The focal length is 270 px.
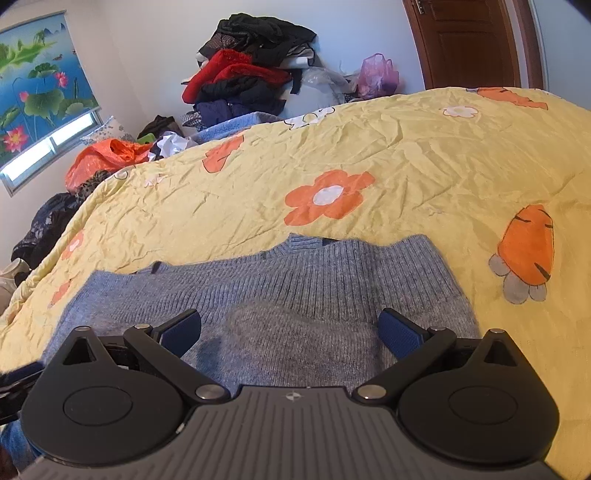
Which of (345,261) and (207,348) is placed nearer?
(207,348)

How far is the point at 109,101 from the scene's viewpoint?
197.0 cm

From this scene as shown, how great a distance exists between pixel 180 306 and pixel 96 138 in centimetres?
228.0

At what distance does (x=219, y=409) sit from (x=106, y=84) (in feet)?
10.074

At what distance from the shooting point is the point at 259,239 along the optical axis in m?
0.257

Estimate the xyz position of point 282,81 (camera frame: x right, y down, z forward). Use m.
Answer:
(-0.063, -1.060, 1.530)

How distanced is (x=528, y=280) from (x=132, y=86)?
325.6cm

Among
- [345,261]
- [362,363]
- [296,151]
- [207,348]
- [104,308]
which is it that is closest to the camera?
[362,363]

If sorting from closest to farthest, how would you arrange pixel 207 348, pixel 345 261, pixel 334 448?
pixel 334 448 → pixel 207 348 → pixel 345 261

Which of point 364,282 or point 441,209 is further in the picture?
point 441,209

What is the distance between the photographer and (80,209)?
573 millimetres

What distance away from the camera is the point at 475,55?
1.350m

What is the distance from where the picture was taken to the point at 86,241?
459mm

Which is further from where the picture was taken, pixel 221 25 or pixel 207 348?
pixel 221 25

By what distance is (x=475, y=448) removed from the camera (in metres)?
0.033

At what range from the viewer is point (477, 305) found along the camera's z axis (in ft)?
0.418

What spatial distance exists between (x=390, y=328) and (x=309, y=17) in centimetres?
230.1

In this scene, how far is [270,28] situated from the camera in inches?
56.50

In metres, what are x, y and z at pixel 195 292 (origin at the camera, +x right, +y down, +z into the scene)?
(-0.075, 0.035, 0.203)

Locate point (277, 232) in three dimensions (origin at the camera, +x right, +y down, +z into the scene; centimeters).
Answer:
(-1.4, -1.5, 25.7)

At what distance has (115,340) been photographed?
0.076m

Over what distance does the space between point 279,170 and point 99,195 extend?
0.558 meters

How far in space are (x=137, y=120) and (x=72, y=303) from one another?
9.249 ft
